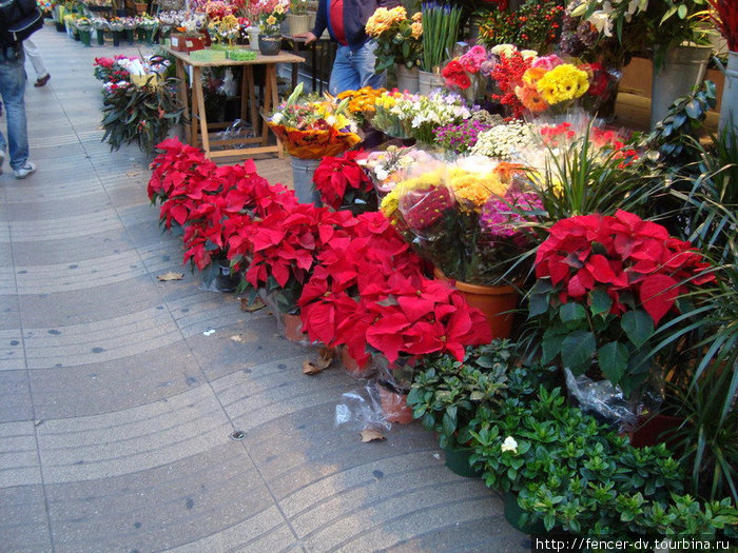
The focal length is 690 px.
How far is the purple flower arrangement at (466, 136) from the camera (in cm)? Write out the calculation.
Edges: (434, 140), (491, 126)
Real span: about 35.5 cm
Span in the image = sqrt((491 - 434)^2 + (140 - 126)^2) = 59 px
Depth = focal length * real span / span in the image = 690 * 35.5 / 59 = 415.2 cm
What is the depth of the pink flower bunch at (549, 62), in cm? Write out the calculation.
Edges: (531, 66), (562, 59)
Real span: about 19.8 cm
Span in the image = sqrt((562 - 531)^2 + (66 - 59)^2) = 32 px
Depth = focal length * real span / span in the image = 690 * 19.8 / 32 = 426.9 cm
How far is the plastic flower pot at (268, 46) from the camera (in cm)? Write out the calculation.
Edges: (258, 45), (281, 45)
Real span: about 23.2 cm
Span in the image = 281 - 258 = 23 px
Depth = focal length * real span / span in the image = 690 * 23.2 / 23 = 696.0 cm
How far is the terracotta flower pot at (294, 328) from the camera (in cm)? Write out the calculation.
Edges: (289, 313), (296, 342)
Real span: about 16.7 cm
Span in the image = sqrt((296 - 289)^2 + (342 - 313)^2) = 30 px
Depth = focal length * real span / span in the image = 690 * 16.7 / 30 = 384.1 cm
